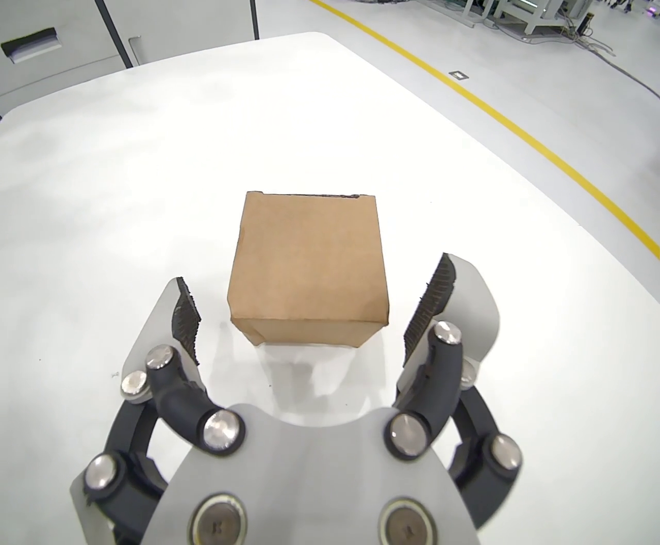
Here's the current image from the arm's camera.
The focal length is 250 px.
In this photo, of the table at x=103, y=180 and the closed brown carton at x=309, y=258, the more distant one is the table.
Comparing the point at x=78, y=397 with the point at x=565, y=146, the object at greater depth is the point at x=565, y=146.
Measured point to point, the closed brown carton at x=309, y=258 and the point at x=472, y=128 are 1.824m apart.
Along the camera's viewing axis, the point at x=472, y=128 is 1.450m out.
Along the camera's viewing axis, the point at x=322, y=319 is 0.119m out.
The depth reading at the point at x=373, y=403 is 0.174m.
